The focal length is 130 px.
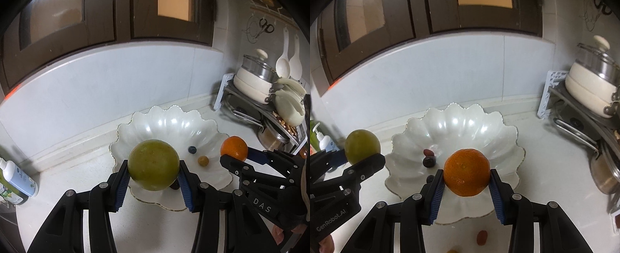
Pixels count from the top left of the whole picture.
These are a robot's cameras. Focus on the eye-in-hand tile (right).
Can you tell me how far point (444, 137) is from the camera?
34.0cm

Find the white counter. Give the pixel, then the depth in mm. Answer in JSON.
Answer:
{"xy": [537, 161], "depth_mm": 267}

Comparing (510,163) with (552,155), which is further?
(552,155)

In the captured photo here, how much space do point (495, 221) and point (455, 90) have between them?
1.045 ft

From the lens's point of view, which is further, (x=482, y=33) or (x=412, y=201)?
(x=482, y=33)

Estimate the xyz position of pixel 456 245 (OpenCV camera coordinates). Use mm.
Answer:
(-16, 207, 154)

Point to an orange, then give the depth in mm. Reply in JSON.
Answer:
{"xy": [467, 171], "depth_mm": 98}

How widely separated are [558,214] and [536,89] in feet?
1.356

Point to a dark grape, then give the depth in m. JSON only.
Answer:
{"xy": [429, 162], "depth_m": 0.265}

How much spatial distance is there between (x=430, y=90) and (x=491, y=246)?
14.71 inches

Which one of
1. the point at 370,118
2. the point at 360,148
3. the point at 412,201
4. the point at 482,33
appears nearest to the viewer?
the point at 412,201

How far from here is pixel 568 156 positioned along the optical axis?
0.850 ft

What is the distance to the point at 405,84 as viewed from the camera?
293 millimetres

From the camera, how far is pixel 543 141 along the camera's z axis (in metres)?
0.310

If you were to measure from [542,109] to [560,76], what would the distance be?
4.63 inches

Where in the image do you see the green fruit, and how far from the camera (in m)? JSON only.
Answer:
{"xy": [362, 146], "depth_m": 0.101}

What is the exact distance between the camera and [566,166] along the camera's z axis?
24.0 centimetres

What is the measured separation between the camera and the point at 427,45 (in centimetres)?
24.2

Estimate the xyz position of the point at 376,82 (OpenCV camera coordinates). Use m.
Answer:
(-0.231, -0.120, 0.265)

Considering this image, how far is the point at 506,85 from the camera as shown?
1.147 feet

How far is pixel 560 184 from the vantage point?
0.212m
